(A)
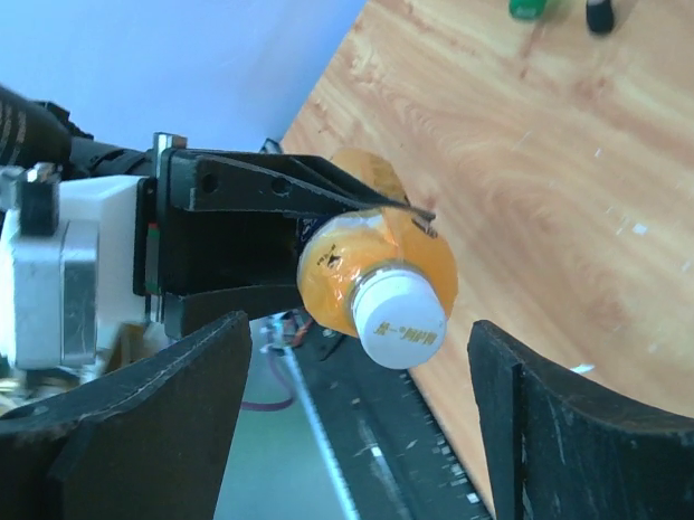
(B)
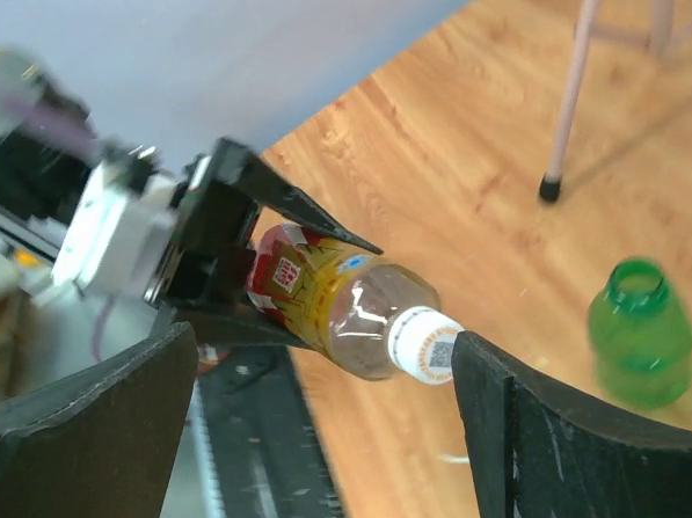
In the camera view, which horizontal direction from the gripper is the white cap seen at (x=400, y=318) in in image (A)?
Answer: Right
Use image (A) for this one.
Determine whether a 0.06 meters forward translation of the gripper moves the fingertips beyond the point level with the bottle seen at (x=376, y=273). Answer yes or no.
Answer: Yes
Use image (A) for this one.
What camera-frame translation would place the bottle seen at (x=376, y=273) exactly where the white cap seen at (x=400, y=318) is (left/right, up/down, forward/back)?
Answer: Right: 0.008 meters, then down: 0.015 meters, then back: 0.012 meters
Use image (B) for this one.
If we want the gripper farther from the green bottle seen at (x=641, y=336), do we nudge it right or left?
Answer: Left
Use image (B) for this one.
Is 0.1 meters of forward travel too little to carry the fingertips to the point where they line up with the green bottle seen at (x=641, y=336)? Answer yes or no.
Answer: No
